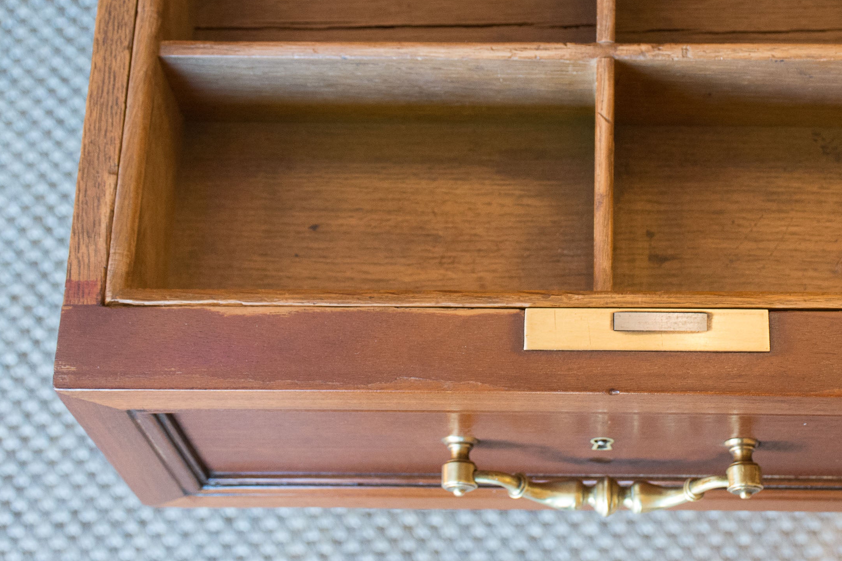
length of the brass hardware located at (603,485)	3.9 inches
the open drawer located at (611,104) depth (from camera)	24.8 inches
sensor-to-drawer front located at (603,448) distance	25.7 inches
